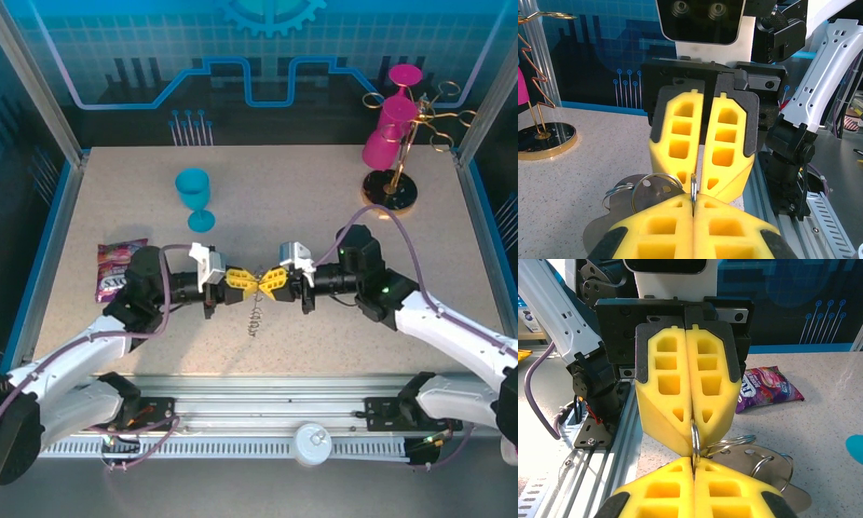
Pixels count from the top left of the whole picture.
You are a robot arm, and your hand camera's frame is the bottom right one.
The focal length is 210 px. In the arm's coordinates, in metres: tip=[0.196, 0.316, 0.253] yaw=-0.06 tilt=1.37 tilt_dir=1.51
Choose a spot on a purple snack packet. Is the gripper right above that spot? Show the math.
Purple snack packet: at (768, 385)
Spot straight below the gripper: (694, 468)
Gap right in the image ≈ 0.175 m
Gap up in the image ≈ 0.338 m
Image right, in the arm's axes = (cos(yaw), sin(yaw)) = (cos(-0.06), sin(-0.06)) = (0.998, -0.060)
Image up, in the arm's axes = (-sin(yaw), cos(yaw)) = (0.060, 0.998)
Move = gap right · image right + gap up · image up = 0.175 · (0.998, -0.060) + 0.338 · (0.060, 0.998) = (0.195, 0.327) m
Goal = tip + move = (0.196, 0.316) + (0.195, 0.327) = (0.391, 0.643) m
Length of the move = √(0.195² + 0.327²) = 0.381 m
Lined up (within 0.02 m)? 0.381 ≥ 0.02, so no
